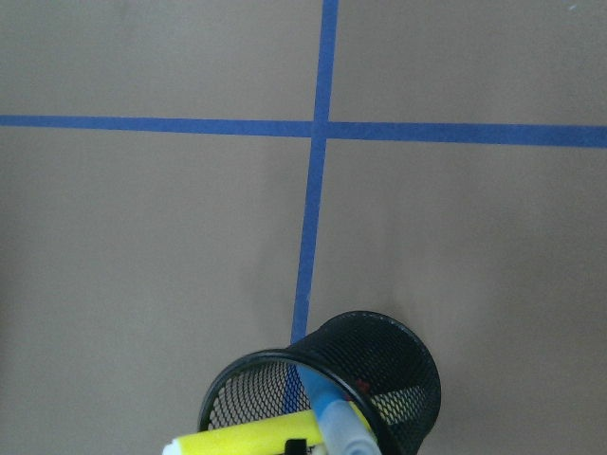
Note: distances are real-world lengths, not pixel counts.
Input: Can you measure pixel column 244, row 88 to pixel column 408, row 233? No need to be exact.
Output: approx. 6 inches
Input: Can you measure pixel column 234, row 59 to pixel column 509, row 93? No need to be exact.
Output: approx. 7 inches
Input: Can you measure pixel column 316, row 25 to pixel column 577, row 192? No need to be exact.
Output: approx. 7 inches
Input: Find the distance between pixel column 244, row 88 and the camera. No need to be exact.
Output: approx. 11 inches
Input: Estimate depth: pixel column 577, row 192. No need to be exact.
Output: approx. 8 inches
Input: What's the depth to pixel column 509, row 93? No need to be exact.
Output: approx. 9 inches
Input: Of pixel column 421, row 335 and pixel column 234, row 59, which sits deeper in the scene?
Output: pixel column 234, row 59
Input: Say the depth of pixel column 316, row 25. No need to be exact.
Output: approx. 10 inches
